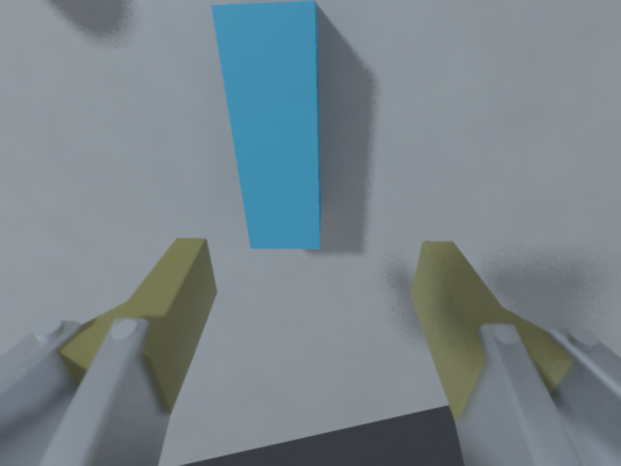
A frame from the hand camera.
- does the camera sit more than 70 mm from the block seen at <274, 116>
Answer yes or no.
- yes
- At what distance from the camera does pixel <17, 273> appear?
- approx. 287 mm
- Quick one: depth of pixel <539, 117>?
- approx. 198 mm
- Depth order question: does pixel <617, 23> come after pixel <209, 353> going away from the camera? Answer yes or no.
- no
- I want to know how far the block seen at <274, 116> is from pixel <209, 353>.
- approx. 267 mm
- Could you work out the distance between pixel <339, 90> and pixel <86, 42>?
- approx. 146 mm
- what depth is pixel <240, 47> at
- approx. 142 mm
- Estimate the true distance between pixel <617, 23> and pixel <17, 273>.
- approx. 455 mm
